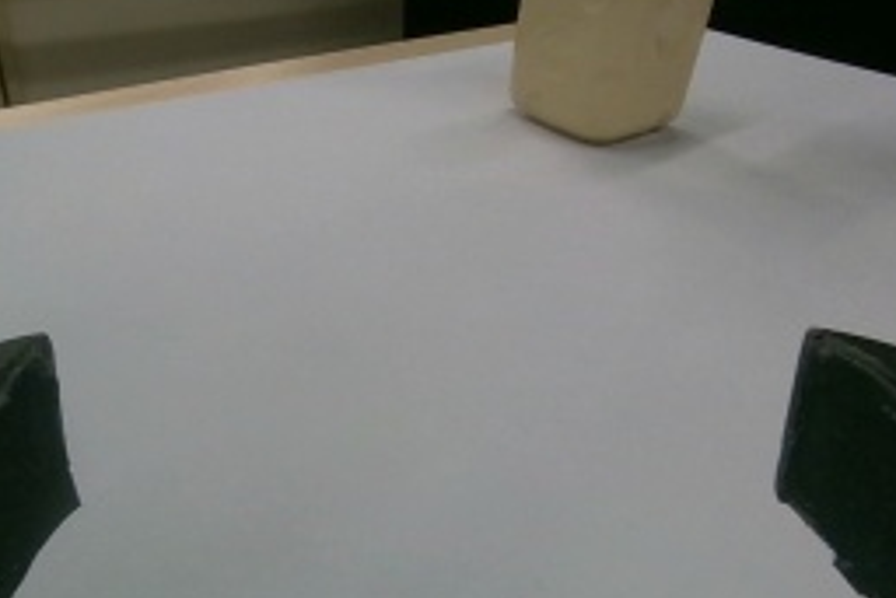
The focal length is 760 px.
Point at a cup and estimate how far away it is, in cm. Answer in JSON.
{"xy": [621, 12], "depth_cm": 37.7}
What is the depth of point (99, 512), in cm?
19.6
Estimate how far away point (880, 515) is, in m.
0.08
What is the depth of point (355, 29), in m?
1.80
